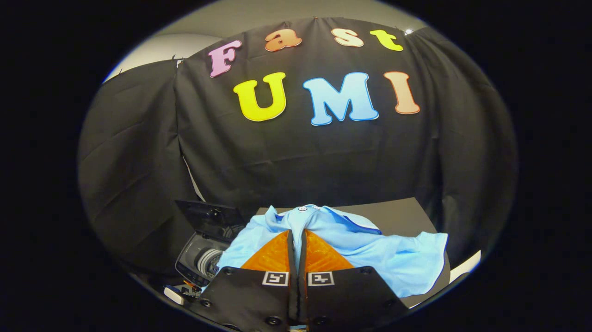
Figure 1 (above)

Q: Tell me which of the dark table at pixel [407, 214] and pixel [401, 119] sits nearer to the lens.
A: That would be the dark table at pixel [407, 214].
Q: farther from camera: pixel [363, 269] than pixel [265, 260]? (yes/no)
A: no
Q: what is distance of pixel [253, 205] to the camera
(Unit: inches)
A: I'd estimate 40.1 inches.
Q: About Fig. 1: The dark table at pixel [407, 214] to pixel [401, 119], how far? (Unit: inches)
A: Estimated: 25.9 inches.
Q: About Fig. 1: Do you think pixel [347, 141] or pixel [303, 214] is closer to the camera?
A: Pixel [303, 214] is nearer.
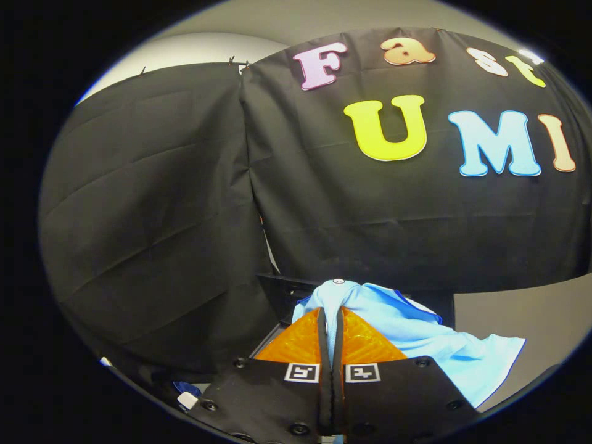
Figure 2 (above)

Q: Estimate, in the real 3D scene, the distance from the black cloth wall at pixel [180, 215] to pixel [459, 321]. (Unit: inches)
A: Best guess: 35.9 inches.
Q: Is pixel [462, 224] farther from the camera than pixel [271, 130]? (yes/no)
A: no
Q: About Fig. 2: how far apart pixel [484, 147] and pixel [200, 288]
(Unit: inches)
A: My estimate is 52.1 inches.
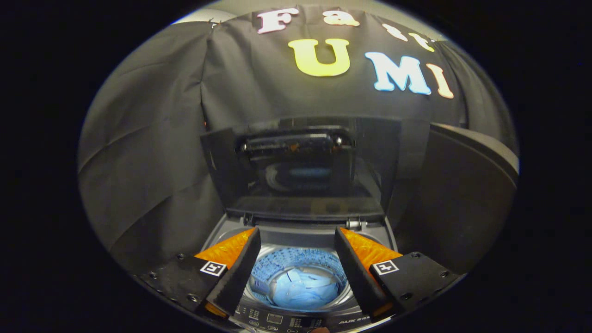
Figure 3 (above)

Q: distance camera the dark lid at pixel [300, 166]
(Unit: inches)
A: It's roughly 9.3 inches from the lens.
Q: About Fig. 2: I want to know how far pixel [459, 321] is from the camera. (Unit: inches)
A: About 6.8 inches.
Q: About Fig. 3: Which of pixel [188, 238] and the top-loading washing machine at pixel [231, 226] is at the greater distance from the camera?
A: The farther one is pixel [188, 238].
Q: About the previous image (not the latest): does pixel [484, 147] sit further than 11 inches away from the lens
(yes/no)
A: yes
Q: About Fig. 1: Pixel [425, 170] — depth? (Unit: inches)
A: 26.8 inches, roughly.
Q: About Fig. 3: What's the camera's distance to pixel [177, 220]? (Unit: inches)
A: About 19.3 inches from the camera.
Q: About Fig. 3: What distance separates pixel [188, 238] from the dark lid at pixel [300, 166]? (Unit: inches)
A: The distance is about 28.6 inches.
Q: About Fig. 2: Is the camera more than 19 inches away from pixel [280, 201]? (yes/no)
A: yes
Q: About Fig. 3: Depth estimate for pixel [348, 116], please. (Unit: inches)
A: Pixel [348, 116] sits about 7.5 inches away.
